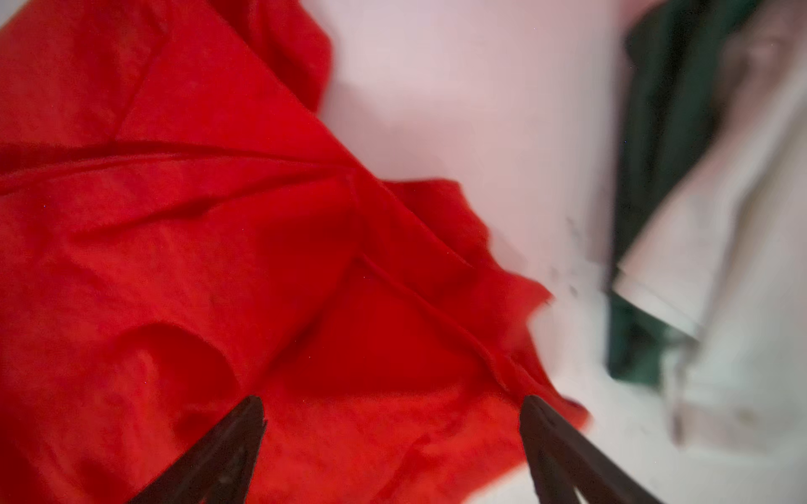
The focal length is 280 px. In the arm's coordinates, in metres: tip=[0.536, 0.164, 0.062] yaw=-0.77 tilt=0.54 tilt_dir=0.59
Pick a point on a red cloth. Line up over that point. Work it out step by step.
Red cloth: at (133, 91)
Going straight down, the gripper lands at: (376, 369)
Gap right in the picture: about -0.095 m
Gap up in the picture: about 0.110 m
Picture right, in the arm's axes = (cos(yaw), sin(yaw)) = (cos(-0.77), sin(-0.77)) = (0.718, -0.696)
Picture up, in the arm's axes = (-sin(yaw), cos(yaw)) = (0.696, 0.718)
Move = gap right * picture right + gap up * picture up = -0.095 * (0.718, -0.696) + 0.110 * (0.696, 0.718) = (0.008, 0.145) m
New position = tip + move = (0.536, 0.164) + (0.008, 0.145) = (0.544, 0.309) m
Length of the move = sqrt(0.008^2 + 0.145^2) = 0.145 m
Lined up to begin with (within 0.02 m)? 0.145 >= 0.02, so no
